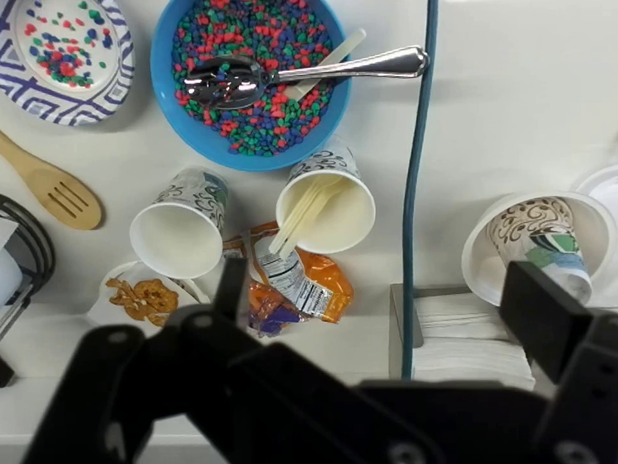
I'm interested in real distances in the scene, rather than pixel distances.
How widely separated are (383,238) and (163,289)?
0.954ft

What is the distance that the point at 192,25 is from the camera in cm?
40.9

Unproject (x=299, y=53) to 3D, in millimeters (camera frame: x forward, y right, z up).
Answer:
(423, -9, 160)

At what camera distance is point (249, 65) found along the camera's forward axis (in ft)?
1.365

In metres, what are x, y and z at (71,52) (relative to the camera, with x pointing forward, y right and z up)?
(0.444, -0.229, 0.173)

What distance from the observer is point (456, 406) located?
3.60 inches

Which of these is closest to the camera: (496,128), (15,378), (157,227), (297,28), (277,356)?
(277,356)

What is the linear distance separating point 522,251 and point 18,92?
1.733ft

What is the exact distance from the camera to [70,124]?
0.471 metres

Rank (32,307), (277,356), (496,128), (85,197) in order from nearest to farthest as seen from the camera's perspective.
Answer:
(277,356) → (496,128) → (85,197) → (32,307)

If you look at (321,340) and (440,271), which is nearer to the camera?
(440,271)

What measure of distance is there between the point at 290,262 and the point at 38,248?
0.335 meters

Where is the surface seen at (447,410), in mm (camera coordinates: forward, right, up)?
(90, 26, -33)

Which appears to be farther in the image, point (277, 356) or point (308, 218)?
point (308, 218)

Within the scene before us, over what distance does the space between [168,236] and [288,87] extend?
0.181 m

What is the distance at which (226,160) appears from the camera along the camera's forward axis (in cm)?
45.6

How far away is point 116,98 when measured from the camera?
45.6 centimetres

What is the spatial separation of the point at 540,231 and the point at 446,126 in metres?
0.143

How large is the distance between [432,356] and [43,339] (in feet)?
1.858

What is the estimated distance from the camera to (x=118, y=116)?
498mm

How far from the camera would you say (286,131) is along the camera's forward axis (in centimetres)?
45.0

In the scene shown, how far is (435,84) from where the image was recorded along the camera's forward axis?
47.5 cm

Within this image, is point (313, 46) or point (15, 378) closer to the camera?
point (313, 46)
